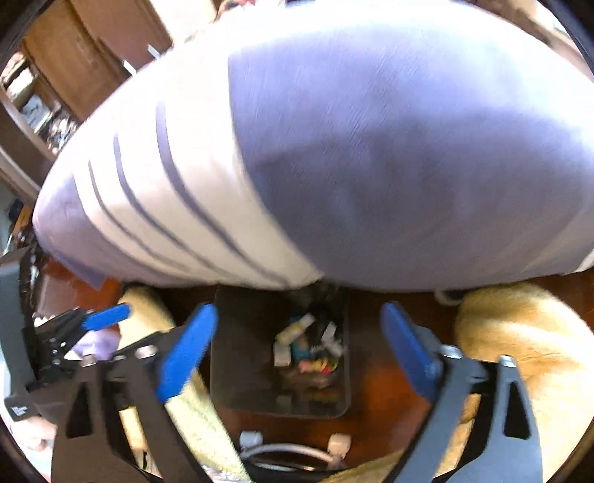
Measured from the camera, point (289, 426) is 397 mm away.
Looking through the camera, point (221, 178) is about 114 mm away.
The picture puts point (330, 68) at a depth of 78 mm.
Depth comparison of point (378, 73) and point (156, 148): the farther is point (156, 148).
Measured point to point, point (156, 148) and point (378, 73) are 127 mm apart.
